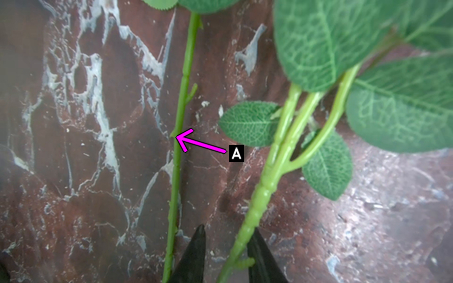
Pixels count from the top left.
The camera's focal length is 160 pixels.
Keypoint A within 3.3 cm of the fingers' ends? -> No
